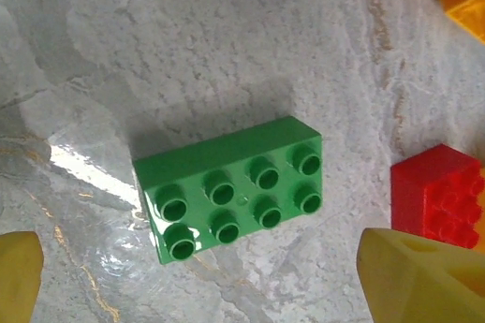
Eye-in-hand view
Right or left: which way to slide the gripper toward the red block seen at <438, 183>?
Right.

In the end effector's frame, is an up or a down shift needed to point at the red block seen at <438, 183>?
Down.

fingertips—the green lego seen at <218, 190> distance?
~3.0 centimeters.

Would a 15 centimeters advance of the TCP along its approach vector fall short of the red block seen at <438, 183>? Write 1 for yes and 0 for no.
0

